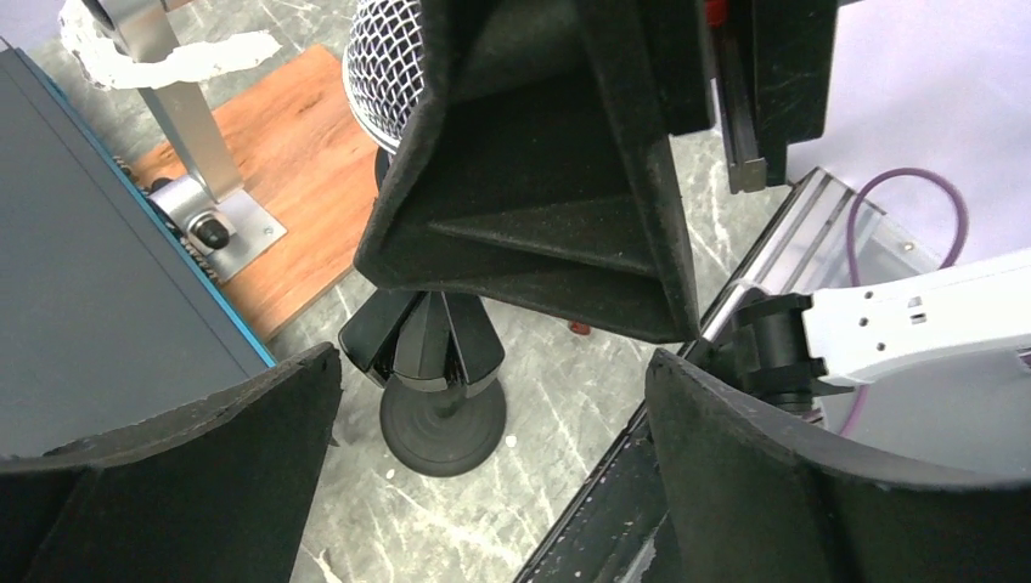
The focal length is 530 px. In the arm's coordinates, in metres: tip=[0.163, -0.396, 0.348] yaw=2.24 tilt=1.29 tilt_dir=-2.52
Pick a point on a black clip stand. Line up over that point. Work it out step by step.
Black clip stand: at (420, 343)
Where the gripper would land: (492, 356)
Offset right in the image ≈ -0.021 m
Offset up in the image ≈ 0.007 m
Image right, in the arm's axes = (cos(yaw), sin(yaw)) = (cos(2.24), sin(2.24)) = (-0.620, 0.784)
Image up, in the arm's axes = (-sin(yaw), cos(yaw)) = (-0.784, -0.620)
Move = offset right × image right + offset up × image up = -0.021 × (-0.620, 0.784) + 0.007 × (-0.784, -0.620) = (0.008, -0.021) m
Target = tip + move = (0.163, -0.396) + (0.008, -0.021) = (0.171, -0.417) m
Length of the move = √(0.008² + (-0.021)²) = 0.022 m
Lined up to begin with (within 0.02 m)? 0.022 ≥ 0.02, so no
